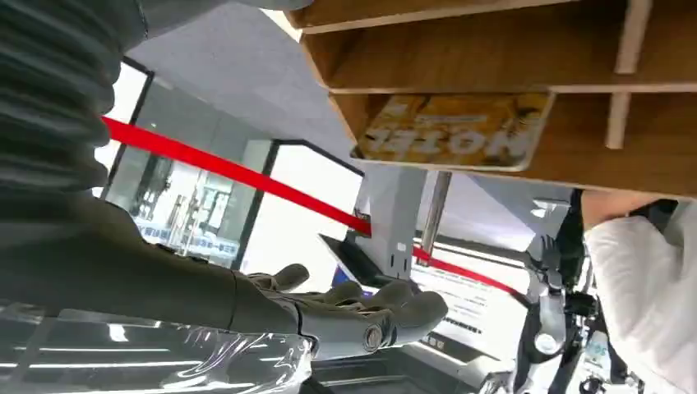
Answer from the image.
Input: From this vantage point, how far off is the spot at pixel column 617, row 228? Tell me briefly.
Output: The depth is 0.68 meters.
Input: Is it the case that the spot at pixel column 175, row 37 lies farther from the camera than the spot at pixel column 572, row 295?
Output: yep
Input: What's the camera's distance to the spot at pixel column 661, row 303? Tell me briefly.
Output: 0.61 meters from the camera.
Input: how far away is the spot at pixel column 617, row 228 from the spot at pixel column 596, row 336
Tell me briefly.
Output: Somewhere around 3.82 meters.
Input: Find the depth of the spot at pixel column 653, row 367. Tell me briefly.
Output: Its depth is about 0.61 meters.
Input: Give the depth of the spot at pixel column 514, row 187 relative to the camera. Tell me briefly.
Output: That's 3.14 meters.
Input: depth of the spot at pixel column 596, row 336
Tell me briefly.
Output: 3.62 meters.
